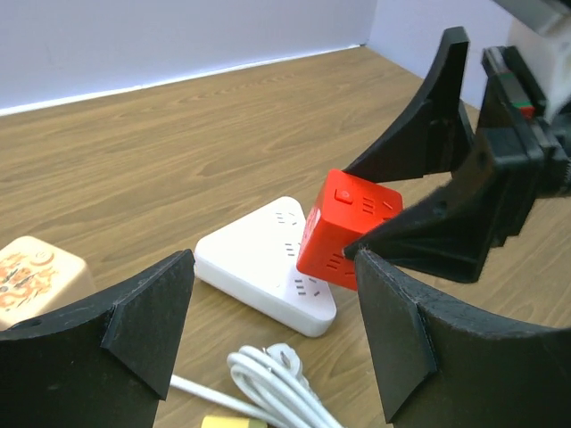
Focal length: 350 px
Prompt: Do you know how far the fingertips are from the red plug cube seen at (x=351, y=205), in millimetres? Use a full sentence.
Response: The distance from the fingertips to the red plug cube seen at (x=351, y=205) is 106 millimetres.

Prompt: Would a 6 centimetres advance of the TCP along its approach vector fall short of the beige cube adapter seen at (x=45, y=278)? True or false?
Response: false

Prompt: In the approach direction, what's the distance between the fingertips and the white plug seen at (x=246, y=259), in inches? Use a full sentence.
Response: The approach-axis offset between the TCP and the white plug seen at (x=246, y=259) is 3.4 inches.

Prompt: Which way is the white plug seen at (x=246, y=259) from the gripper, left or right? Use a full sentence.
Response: In the photo, the white plug seen at (x=246, y=259) is found to the left of the gripper.

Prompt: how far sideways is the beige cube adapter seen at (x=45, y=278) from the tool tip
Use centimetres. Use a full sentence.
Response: Seen from the wrist camera, the beige cube adapter seen at (x=45, y=278) is offset from the fingertips by 15.1 centimetres left.

